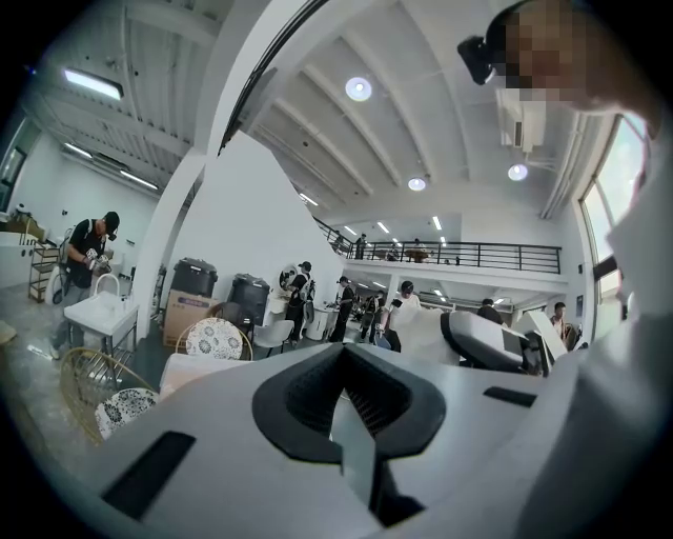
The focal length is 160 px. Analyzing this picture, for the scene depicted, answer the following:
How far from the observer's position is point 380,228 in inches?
323.10

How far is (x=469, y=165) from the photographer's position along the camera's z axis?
3.734m

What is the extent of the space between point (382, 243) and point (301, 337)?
4932mm

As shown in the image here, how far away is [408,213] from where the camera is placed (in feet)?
19.479

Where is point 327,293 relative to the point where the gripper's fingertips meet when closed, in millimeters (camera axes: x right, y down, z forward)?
(-322, 655, 4103)

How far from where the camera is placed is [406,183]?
234.22 inches

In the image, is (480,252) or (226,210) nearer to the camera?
(226,210)

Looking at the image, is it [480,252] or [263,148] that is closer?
[263,148]

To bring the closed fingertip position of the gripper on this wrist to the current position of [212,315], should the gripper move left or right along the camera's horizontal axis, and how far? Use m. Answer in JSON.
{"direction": "left", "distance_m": 1.564}

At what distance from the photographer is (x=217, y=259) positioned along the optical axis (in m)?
2.240

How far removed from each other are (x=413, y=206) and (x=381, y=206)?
1.441 metres

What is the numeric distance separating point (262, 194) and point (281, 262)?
1413mm

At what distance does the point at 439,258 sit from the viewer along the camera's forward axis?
4781mm

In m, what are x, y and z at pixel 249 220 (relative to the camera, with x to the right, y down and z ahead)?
(-1.630, -0.844, 2.613)

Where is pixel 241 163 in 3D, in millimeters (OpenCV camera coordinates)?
(-1807, -1906, 2357)

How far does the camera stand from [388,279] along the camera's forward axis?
6.371 metres

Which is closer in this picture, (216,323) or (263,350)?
(216,323)

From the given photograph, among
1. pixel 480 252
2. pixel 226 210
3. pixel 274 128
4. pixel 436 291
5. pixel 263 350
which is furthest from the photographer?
pixel 436 291

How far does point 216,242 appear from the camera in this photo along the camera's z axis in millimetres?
2212

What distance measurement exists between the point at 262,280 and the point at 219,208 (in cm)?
144.9

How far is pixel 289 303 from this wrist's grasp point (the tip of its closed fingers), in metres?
2.920

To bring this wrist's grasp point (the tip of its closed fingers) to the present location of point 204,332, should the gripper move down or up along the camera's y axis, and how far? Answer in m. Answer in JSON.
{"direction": "down", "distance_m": 0.409}

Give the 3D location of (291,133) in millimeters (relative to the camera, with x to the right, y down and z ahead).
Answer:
(-1685, -4753, 4540)

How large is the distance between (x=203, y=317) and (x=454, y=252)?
6.617 meters

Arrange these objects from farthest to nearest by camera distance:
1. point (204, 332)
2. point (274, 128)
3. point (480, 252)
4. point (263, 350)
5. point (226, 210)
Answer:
point (274, 128) → point (480, 252) → point (226, 210) → point (263, 350) → point (204, 332)

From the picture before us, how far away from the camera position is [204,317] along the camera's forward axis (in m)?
1.538

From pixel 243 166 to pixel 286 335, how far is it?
2.977 m
